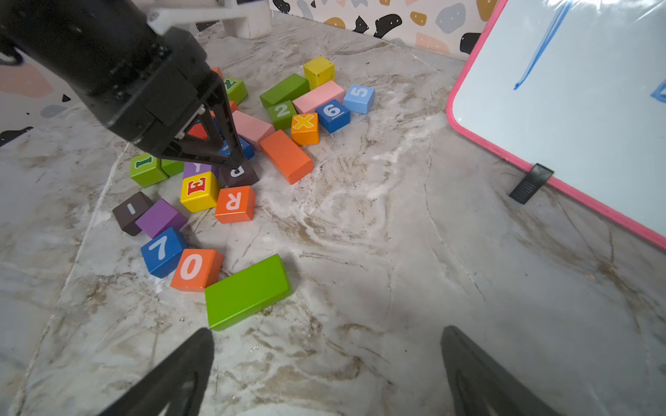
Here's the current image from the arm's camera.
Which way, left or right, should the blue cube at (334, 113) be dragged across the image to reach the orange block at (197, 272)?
left
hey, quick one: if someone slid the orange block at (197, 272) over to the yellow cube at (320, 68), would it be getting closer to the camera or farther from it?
farther
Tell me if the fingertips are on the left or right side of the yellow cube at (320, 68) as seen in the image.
right
